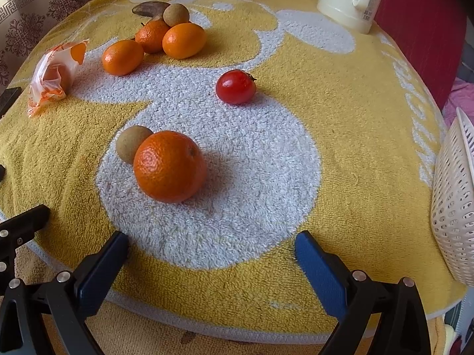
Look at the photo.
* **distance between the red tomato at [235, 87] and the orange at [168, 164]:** 8.0 cm.
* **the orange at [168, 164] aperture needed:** 3.8 cm.
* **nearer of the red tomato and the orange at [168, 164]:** The orange.
